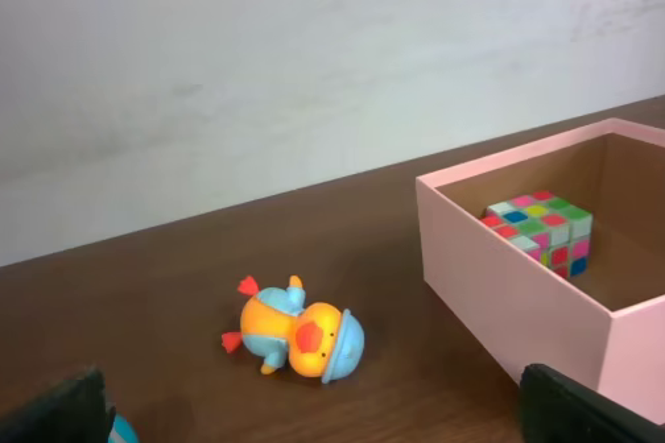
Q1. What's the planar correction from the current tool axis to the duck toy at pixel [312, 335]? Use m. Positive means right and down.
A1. [-0.004, 0.115]

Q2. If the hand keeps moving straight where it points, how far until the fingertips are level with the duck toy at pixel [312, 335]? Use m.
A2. 0.162

